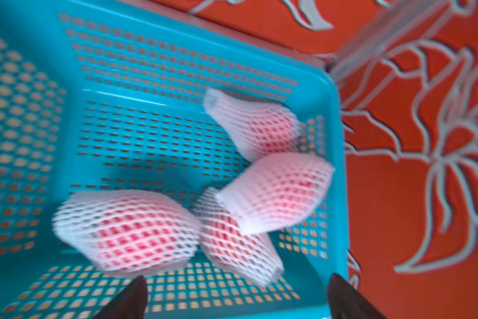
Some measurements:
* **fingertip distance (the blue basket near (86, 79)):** 0.28 meters
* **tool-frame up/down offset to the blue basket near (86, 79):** 0.08 meters up
